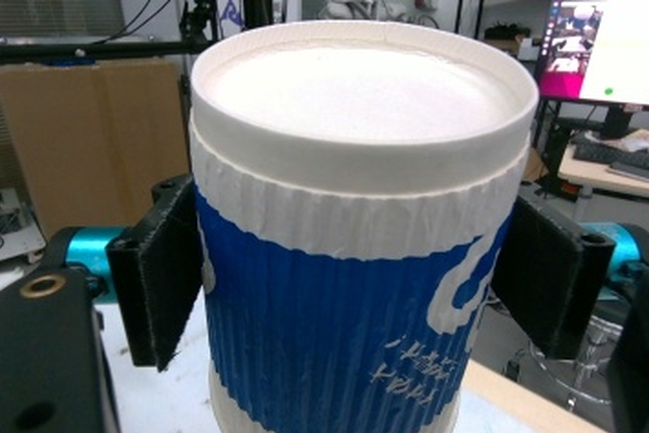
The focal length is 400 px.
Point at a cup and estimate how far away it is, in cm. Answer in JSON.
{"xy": [351, 274], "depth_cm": 6.7}
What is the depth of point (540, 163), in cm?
256.8
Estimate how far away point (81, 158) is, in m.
1.837
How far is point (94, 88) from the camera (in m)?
1.771
